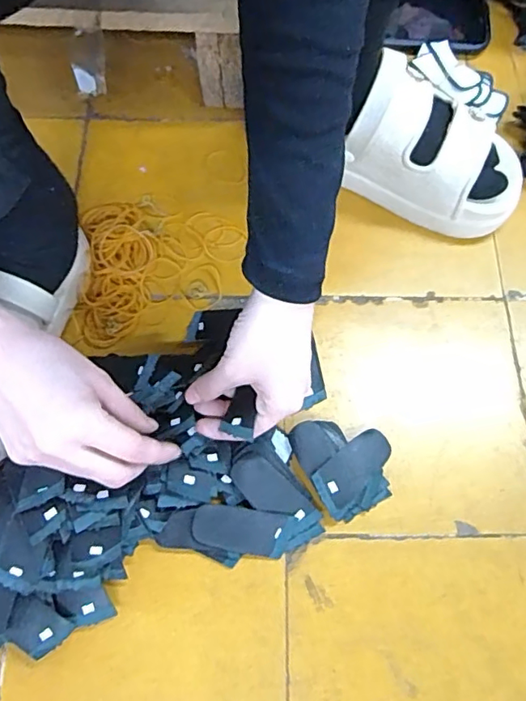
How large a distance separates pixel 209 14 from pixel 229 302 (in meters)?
0.25

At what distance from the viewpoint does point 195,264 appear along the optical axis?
0.49 metres

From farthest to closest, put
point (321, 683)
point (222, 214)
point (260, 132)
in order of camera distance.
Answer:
point (222, 214) → point (321, 683) → point (260, 132)

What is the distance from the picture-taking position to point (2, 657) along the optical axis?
0.38m

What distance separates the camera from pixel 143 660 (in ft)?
1.25

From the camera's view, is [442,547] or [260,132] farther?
[442,547]

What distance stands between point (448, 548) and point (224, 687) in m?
0.19

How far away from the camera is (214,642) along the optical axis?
1.264ft

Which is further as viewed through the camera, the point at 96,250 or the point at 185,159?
the point at 185,159

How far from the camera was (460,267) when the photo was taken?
49.3 centimetres

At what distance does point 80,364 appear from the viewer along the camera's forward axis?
34.9 cm

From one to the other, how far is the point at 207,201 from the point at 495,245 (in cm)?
27.5

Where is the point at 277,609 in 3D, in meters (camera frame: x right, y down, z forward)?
(0.011, 0.188, 0.388)

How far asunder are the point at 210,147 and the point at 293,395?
1.021ft

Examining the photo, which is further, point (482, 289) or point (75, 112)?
point (75, 112)

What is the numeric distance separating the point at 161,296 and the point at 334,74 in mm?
248

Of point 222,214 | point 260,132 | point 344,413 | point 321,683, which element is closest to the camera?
point 260,132

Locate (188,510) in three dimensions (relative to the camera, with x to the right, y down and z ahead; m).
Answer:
(-0.056, 0.120, 0.401)

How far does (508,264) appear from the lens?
49.0cm

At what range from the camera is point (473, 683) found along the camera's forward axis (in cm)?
37.0

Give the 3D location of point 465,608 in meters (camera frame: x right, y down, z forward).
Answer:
(0.147, 0.187, 0.387)

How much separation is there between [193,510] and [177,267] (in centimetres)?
21.5

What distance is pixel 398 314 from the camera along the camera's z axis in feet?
1.57
